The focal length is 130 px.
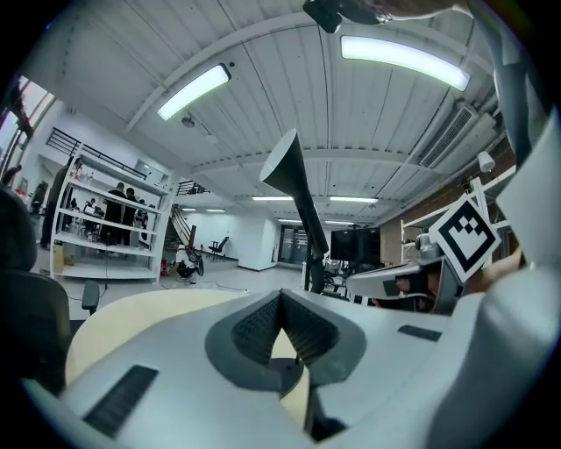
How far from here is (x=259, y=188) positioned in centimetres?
426.3

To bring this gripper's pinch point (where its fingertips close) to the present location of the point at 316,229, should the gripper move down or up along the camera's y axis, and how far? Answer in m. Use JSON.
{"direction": "up", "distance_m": 0.040}

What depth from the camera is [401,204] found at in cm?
337.2

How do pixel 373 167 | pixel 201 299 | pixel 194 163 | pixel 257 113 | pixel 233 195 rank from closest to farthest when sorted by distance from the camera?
pixel 201 299, pixel 257 113, pixel 373 167, pixel 194 163, pixel 233 195

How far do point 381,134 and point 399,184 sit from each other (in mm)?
1876

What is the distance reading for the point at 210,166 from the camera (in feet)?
9.596

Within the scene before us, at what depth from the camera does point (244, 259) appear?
521.1 centimetres

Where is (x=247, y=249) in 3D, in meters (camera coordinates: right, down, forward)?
(-1.309, 1.020, 5.233)

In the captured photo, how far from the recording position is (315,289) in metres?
1.786

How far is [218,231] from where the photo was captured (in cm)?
556.7

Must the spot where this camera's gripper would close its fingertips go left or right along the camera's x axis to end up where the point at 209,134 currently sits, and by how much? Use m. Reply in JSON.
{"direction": "left", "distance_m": 1.104}

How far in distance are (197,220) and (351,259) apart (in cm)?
642.3

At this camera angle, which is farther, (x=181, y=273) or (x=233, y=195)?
(x=233, y=195)

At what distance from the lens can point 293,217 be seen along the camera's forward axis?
538.9 cm

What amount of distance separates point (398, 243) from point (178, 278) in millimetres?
6474

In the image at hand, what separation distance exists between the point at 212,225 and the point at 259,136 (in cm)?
474.9

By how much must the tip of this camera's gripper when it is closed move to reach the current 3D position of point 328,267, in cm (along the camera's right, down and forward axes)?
(171.9, 152.0, 440.6)

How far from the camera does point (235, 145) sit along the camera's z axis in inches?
91.32

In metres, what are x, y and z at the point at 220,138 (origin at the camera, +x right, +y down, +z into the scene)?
(-1.121, -1.621, 2.132)

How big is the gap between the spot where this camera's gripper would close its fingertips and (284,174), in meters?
0.227

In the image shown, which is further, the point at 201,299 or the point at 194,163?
the point at 194,163

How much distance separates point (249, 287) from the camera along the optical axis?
10.889 ft

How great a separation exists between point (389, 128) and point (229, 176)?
3808 millimetres

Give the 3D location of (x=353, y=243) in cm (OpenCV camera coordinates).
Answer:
(161.6, 42.2, 270.4)

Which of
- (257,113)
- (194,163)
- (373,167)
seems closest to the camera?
(257,113)

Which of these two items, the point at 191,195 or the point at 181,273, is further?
the point at 191,195

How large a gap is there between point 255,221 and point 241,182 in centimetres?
182.3
